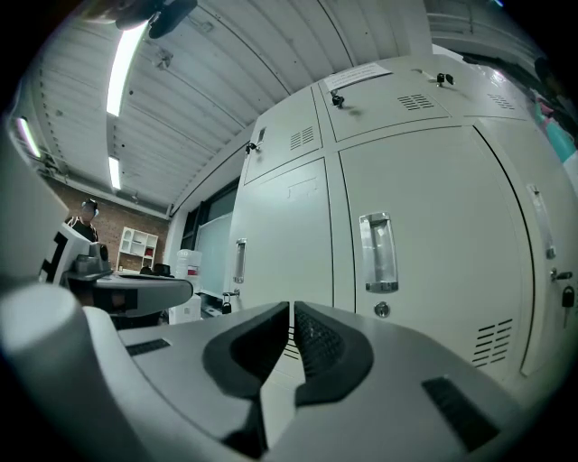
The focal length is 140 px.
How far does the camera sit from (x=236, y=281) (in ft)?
1.00

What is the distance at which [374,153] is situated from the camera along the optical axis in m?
0.19

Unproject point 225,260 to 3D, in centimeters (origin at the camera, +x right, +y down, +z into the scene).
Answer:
(-86.3, 35.0, 165.5)

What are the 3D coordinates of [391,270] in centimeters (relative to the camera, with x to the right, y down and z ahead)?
(12.7, 4.7, 14.7)

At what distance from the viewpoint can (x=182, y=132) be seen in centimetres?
133.6

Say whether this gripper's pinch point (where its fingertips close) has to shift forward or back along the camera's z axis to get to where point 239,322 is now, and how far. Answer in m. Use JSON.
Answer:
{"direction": "back", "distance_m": 0.041}

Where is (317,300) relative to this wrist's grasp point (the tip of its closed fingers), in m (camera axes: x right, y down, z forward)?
(0.046, 0.047, 0.085)

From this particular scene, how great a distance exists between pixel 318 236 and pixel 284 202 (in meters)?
0.11

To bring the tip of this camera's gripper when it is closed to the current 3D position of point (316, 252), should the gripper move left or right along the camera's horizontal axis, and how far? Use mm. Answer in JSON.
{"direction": "right", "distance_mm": 47}

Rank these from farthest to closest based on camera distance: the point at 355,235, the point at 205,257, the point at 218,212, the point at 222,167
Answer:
the point at 218,212 > the point at 205,257 > the point at 222,167 > the point at 355,235

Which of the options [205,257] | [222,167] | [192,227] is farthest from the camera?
[192,227]

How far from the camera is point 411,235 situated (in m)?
0.14

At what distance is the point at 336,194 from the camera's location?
219 millimetres

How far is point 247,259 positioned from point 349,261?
0.22 meters

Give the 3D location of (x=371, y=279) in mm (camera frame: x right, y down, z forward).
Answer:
(105, 60, 159)

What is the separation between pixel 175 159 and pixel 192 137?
664mm

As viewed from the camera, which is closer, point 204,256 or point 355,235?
point 355,235

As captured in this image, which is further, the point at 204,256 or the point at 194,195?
the point at 194,195

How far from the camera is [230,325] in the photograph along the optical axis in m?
0.06

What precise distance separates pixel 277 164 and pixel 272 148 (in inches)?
3.65

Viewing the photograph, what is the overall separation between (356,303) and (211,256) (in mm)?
2196

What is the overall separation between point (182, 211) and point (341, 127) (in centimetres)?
404.9

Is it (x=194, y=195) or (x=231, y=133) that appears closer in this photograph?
(x=231, y=133)

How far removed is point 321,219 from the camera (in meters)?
0.22

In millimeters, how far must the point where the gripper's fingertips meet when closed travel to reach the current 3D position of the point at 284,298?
131

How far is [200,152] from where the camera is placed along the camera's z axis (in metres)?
1.77

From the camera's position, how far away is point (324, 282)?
0.633ft
